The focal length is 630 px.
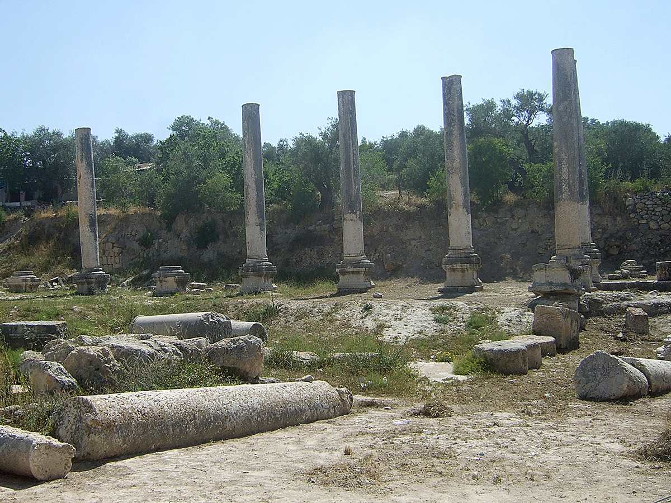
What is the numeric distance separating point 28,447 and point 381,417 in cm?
362

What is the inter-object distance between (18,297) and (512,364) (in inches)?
783

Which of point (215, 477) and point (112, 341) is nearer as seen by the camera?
point (215, 477)

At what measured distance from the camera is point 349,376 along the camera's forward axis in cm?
938

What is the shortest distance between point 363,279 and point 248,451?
46.3 ft

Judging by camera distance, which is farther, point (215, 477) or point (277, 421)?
point (277, 421)

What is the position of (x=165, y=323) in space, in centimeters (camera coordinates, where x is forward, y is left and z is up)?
(1177, 315, -134)

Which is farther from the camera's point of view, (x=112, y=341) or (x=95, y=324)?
(x=95, y=324)

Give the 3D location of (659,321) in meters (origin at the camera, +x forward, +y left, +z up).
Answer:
(13.06, -6.67, -1.44)

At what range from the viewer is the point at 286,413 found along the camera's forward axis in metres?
6.77

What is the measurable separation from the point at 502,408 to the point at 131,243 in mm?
29329

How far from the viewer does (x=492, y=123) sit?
1326 inches

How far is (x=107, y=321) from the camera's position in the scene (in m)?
15.6

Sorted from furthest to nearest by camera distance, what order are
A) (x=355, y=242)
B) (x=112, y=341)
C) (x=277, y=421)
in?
(x=355, y=242) > (x=112, y=341) > (x=277, y=421)

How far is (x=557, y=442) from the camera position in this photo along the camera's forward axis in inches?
225

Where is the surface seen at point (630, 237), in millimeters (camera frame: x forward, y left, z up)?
(25859, -12017, 581)

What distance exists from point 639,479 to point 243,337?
5.46m

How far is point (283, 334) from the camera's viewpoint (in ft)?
47.0

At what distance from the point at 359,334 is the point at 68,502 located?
32.2 feet

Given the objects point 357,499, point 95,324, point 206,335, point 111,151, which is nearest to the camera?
point 357,499

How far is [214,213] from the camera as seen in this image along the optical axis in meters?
32.8

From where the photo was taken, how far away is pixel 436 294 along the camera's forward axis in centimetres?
1806

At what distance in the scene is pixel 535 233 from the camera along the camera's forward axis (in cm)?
2759
